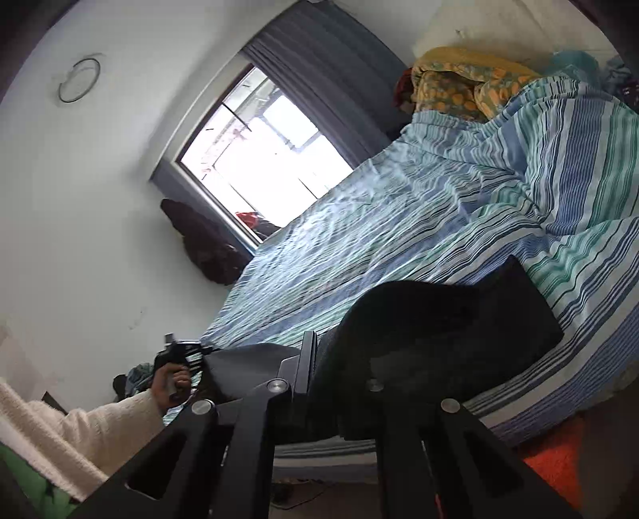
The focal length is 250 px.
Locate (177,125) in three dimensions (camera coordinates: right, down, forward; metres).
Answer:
(-1.785, -1.818, 2.210)

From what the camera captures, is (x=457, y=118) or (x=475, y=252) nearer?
(x=475, y=252)

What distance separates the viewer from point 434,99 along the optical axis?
700 millimetres

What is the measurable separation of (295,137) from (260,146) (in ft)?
1.559

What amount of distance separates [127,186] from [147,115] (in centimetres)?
97.5

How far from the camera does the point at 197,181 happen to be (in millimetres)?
2981

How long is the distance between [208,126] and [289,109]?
115.1 centimetres

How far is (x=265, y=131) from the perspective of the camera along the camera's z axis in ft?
8.359

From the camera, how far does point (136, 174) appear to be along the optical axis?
249.4cm

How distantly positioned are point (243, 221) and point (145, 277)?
1.677m

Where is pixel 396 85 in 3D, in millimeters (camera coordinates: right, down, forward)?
(687, -1757, 1717)

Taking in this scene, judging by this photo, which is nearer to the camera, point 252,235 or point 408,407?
point 408,407

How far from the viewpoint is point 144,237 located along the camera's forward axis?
231.0 centimetres

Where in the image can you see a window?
(256, 156)

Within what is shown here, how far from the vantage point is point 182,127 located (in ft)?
7.891

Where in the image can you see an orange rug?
(559, 463)

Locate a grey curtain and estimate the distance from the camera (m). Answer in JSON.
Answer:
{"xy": [332, 84], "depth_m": 1.835}

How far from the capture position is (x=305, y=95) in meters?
1.951

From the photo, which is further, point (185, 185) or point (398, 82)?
point (185, 185)

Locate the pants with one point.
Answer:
[439,327]

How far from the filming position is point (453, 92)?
60.4cm
